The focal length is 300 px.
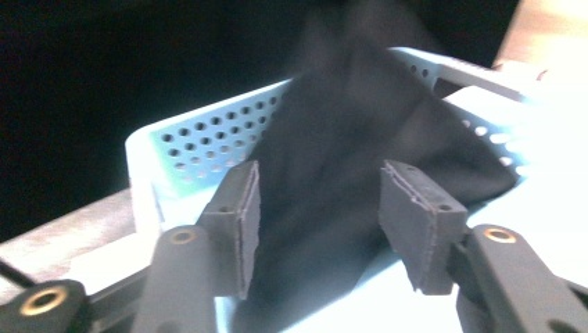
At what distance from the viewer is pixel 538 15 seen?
1111 millimetres

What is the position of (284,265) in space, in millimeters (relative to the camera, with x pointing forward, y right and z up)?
(229, -6, -75)

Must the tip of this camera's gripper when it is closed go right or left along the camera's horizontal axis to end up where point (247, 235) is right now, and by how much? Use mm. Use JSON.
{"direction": "left", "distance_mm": 21}

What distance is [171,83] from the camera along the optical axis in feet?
3.358

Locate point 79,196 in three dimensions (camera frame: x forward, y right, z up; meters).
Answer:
(1.168, -0.834, -0.118)

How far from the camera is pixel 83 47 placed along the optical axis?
85.0cm

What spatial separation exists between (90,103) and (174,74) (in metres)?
0.275

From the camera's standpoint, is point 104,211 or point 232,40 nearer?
point 232,40

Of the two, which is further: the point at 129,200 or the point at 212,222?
the point at 129,200

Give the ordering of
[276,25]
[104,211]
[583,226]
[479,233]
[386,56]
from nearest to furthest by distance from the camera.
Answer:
[479,233]
[583,226]
[386,56]
[276,25]
[104,211]

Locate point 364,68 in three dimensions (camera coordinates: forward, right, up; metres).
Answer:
(0.301, 0.070, 0.097)

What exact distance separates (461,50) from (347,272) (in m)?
1.167

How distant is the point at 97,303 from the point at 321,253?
190mm

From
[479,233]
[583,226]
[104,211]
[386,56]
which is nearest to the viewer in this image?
[479,233]

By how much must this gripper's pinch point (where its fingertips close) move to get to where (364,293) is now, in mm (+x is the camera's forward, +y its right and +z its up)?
(98, 41, -83)

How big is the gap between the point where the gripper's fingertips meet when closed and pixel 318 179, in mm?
160

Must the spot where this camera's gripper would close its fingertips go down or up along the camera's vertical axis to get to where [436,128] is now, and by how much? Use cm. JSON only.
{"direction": "up", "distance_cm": 4.1}

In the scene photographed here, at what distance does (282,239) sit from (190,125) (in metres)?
0.132

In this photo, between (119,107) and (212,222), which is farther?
(119,107)

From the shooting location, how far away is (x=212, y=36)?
99.2cm

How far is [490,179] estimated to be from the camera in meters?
0.258

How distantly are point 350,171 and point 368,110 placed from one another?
0.062 metres

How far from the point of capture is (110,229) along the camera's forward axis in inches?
47.28

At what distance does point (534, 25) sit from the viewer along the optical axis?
1.134 metres

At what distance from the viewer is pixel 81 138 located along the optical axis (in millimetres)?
1018

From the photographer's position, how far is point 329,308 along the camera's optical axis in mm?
206
